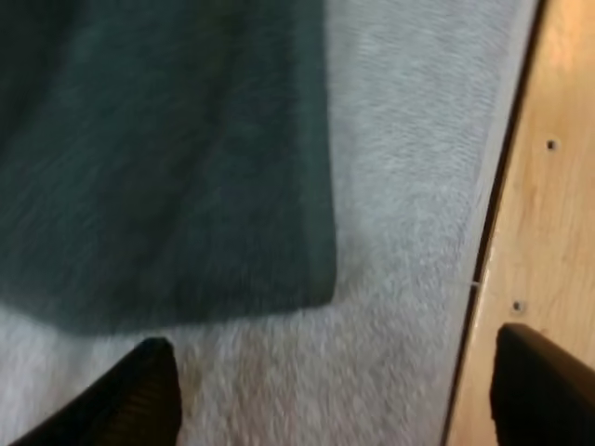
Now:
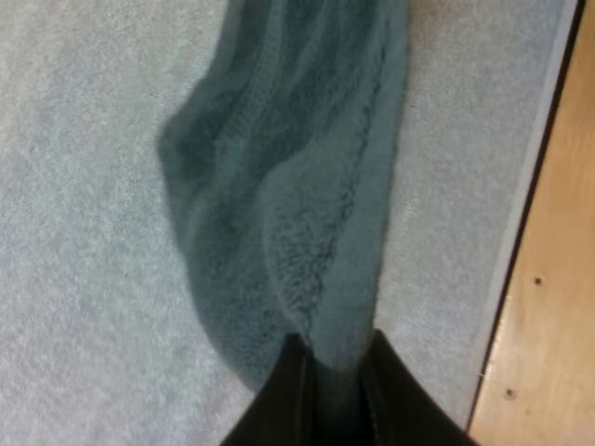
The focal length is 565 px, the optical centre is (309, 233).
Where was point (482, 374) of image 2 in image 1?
[475, 283]
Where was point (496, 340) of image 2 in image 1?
[495, 233]
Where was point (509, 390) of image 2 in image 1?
[515, 303]
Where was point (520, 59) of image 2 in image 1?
out of view
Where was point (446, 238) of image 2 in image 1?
[420, 87]
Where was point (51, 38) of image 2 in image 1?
out of view
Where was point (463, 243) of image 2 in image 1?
[444, 95]
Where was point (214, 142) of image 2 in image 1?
out of view
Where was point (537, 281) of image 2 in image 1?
[550, 145]
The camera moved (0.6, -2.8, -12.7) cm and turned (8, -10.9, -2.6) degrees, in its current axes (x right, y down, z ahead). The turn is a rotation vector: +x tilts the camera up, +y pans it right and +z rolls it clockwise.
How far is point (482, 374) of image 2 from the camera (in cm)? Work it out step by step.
In image 1: (475, 283)
Lens distortion: small
Without the rotation = (475, 283) rotated by (-8, 10.9, 2.6) degrees = (602, 383)
Parallax in x = 602 − 482 = 120 px
Pixels from centre = 602 − 309 = 293 px
Depth = (focal length × move right − pixels from centre × move ahead) / parallax = (565 × 0.6 − 293 × (-12.7)) / 120 = (339 − (-3721.1)) / 120 = 4060.1 / 120 = 33.8 cm
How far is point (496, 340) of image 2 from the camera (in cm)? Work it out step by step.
In image 1: (495, 233)
Lens distortion: small
Without the rotation = (495, 233) rotated by (-8, 10.9, 2.6) degrees = (625, 328)
Parallax in x = 625 − 496 = 129 px
Pixels from centre = 625 − 309 = 316 px
Depth = (focal length × move right − pixels from centre × move ahead) / parallax = (565 × 0.6 − 316 × (-12.7)) / 129 = (339 − (-4013.2)) / 129 = 4352.2 / 129 = 33.7 cm
